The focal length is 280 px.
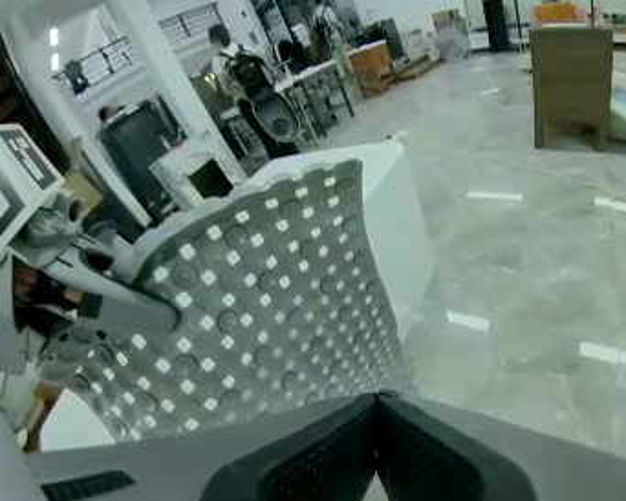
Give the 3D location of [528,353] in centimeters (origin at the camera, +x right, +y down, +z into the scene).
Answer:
(69.5, 35.1, 69.5)

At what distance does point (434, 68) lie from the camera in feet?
14.132

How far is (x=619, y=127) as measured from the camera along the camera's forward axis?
3.099 feet

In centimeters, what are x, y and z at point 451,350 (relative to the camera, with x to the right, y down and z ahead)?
(48.0, 36.2, 85.9)

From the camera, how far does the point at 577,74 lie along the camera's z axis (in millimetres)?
930

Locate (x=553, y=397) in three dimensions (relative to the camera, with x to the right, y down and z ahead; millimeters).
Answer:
(699, 455, 560)

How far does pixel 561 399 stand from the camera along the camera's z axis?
54.2cm

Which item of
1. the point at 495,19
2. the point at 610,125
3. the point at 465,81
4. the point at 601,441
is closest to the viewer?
the point at 601,441

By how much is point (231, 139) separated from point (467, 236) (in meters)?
2.605

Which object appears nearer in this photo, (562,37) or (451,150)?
(562,37)

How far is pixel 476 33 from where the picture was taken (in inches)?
162.81

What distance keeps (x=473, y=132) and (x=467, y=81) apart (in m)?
1.902

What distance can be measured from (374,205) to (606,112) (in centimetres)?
166.1

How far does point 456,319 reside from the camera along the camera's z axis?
3.047ft

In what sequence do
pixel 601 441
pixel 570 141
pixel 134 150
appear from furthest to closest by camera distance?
pixel 134 150 → pixel 570 141 → pixel 601 441

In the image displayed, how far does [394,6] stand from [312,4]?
167.8 centimetres

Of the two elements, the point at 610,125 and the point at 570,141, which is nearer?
the point at 610,125

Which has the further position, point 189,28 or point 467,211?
point 189,28

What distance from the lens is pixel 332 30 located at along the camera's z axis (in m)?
4.545

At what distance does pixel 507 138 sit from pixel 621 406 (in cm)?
188.8

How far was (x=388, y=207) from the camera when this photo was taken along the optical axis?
2.619ft

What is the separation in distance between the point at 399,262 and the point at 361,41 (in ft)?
19.144

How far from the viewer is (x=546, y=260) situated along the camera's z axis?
0.871 m
